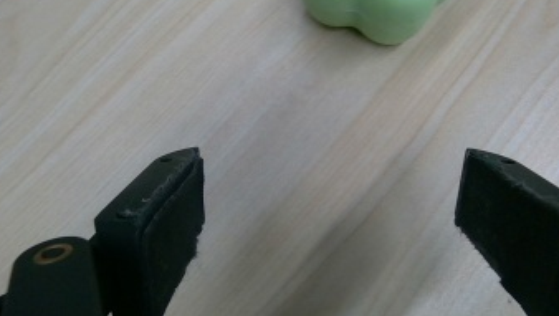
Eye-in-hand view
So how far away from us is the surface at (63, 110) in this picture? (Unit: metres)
0.152 metres
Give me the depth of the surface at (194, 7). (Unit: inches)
6.2 inches
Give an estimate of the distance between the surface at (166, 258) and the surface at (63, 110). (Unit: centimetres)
10.9 centimetres
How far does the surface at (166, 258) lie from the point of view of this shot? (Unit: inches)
2.9 inches
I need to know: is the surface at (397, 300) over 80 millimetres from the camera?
yes
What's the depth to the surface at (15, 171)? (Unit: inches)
5.8 inches
